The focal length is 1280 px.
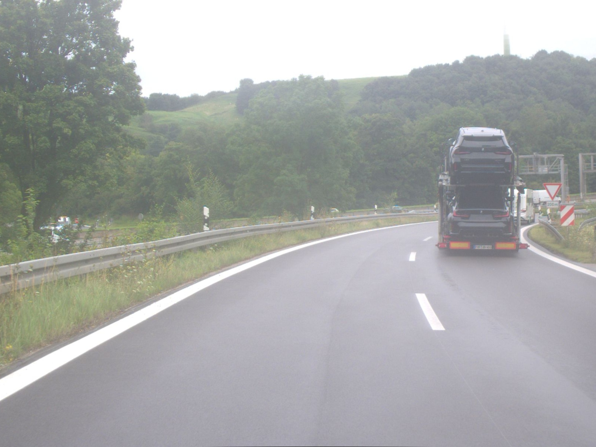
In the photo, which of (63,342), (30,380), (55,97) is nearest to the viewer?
(30,380)

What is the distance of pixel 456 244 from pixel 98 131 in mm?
10537

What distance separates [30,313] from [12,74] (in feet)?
81.5

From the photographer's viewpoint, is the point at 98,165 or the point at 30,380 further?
the point at 98,165

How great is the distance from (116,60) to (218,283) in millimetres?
16153

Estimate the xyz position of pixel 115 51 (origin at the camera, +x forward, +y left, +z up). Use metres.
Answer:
(36.97, 5.28, 4.95)

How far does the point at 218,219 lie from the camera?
30.5 m

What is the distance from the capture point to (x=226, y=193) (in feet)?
107

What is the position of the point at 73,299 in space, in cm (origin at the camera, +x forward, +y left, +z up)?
(1511, 265, -90)

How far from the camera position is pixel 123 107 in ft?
120

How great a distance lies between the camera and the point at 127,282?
58.5ft

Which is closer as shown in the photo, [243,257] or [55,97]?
[243,257]

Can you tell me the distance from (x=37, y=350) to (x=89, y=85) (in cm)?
2625

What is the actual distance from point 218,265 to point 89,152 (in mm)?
10441

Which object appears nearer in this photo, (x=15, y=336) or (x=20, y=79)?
(x=15, y=336)

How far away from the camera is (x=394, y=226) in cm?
7225

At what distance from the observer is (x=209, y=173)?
32.8 meters

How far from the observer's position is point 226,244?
33548 mm

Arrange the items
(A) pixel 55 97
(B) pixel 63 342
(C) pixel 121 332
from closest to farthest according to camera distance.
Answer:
(B) pixel 63 342
(C) pixel 121 332
(A) pixel 55 97

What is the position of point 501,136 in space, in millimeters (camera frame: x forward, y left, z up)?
(35094, -5616, 2392)

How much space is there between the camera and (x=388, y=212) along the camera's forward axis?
7761 centimetres

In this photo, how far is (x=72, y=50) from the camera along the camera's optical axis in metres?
37.4

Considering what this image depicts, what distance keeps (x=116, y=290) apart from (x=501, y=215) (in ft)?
64.1
